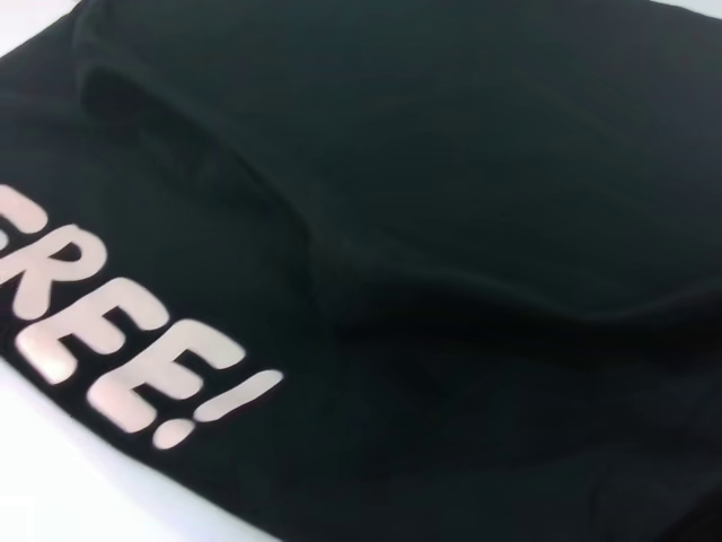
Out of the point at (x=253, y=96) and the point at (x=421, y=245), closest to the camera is the point at (x=421, y=245).
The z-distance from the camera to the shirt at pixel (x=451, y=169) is thirty-seven centimetres.
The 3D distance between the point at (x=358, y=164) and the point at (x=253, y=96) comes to ten centimetres.
